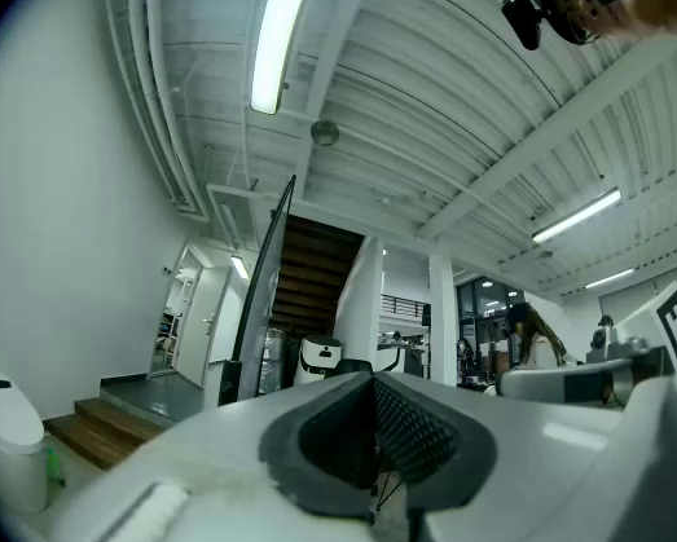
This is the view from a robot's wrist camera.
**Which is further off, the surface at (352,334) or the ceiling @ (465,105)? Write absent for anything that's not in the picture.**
The surface at (352,334).

